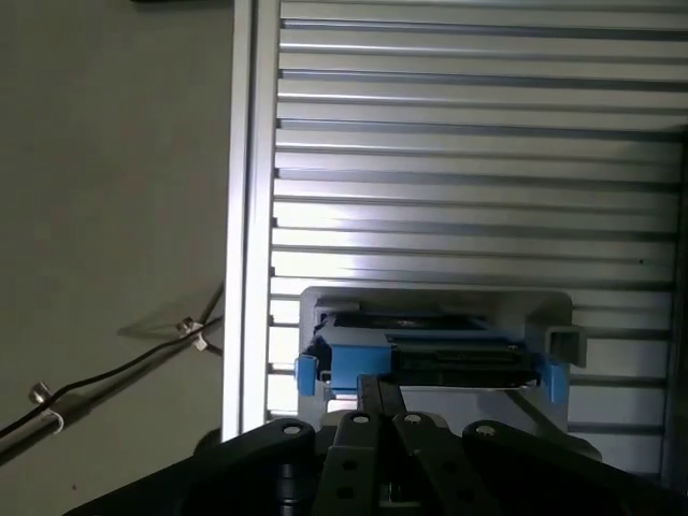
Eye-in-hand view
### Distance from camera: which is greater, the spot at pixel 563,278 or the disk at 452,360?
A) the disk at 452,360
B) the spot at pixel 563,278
B

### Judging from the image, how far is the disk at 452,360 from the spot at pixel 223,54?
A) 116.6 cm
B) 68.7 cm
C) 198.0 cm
A

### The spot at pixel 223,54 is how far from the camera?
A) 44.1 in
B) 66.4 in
A

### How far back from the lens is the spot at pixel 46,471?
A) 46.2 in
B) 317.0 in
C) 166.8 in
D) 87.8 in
A

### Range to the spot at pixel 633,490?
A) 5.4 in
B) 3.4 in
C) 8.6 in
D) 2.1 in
B

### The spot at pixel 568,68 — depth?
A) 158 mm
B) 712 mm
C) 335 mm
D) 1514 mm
C

